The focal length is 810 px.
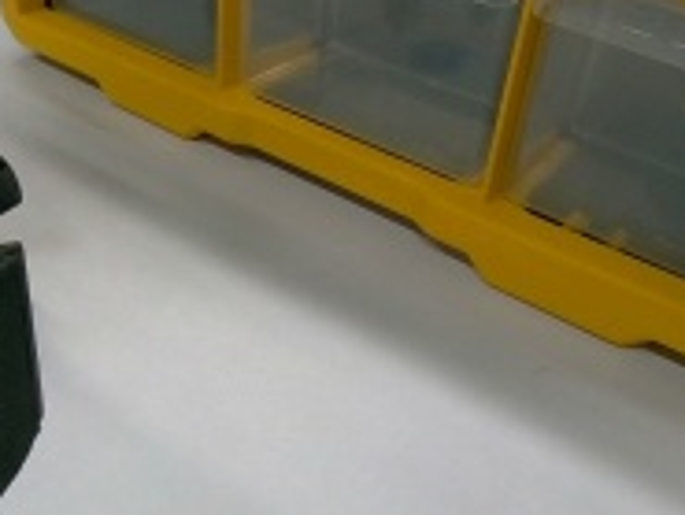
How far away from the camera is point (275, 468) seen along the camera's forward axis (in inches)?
8.02

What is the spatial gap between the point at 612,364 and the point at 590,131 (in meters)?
0.07

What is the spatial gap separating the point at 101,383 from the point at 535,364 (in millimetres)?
125

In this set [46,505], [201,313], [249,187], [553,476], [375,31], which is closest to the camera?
[46,505]

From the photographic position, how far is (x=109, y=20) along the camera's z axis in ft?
1.16

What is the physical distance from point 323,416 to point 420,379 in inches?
1.25

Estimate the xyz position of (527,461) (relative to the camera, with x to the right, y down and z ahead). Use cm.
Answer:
(4.8, 5.3, 21.2)

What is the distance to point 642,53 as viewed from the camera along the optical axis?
21.2 centimetres

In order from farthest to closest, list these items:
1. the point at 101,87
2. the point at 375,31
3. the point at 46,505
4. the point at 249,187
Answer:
the point at 101,87 → the point at 249,187 → the point at 375,31 → the point at 46,505

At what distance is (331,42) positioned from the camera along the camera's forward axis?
0.948ft

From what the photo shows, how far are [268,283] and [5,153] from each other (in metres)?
0.13

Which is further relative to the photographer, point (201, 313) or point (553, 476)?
point (201, 313)

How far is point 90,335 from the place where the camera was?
236 mm

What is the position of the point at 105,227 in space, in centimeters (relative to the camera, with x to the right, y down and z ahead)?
(-8.2, -1.0, 27.9)

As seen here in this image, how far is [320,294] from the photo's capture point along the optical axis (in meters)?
0.26

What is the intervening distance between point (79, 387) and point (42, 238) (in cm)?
7.2

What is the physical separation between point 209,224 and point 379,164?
6.4 centimetres

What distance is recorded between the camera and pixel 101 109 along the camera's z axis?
0.35 meters

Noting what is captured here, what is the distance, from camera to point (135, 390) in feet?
0.72

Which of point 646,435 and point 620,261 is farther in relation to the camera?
point 620,261

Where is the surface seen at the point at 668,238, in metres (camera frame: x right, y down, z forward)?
(0.099, -0.006, 0.245)

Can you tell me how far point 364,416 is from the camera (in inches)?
8.66

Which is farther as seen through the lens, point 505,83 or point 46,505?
point 505,83
